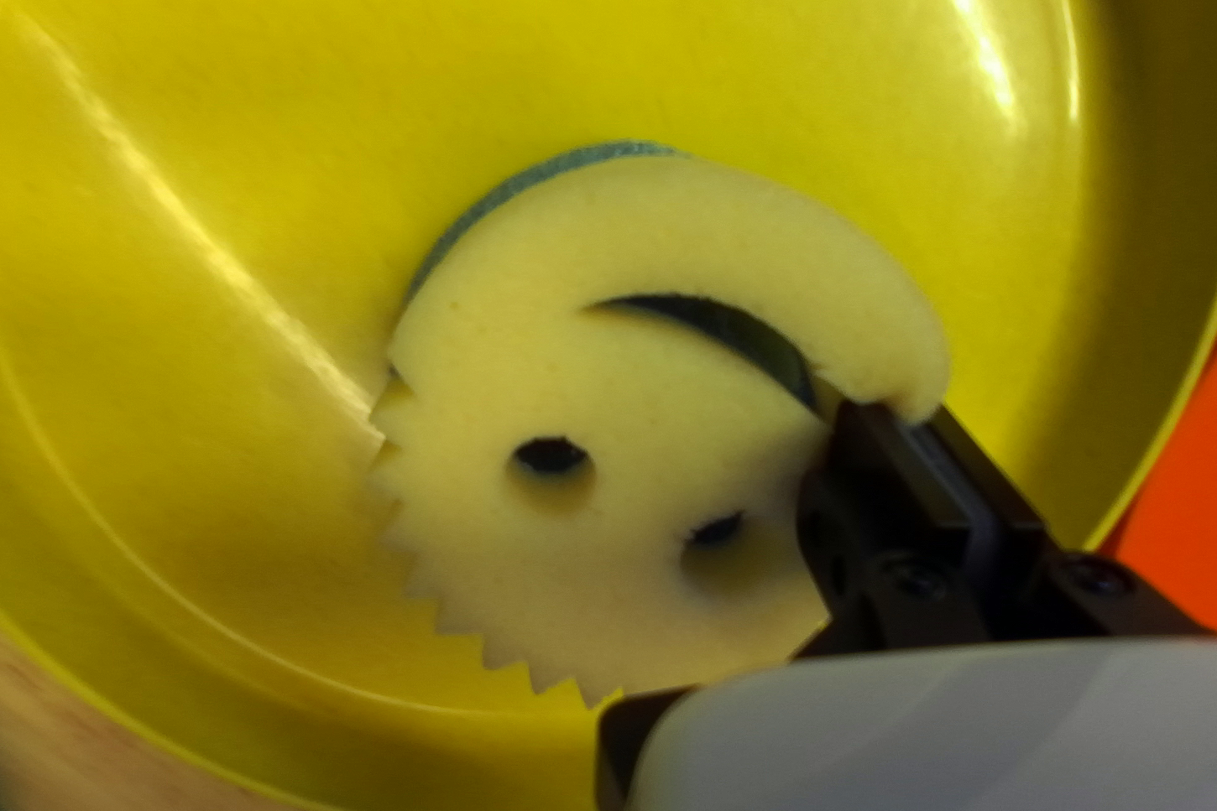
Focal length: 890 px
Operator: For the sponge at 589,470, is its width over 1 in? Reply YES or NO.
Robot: YES.
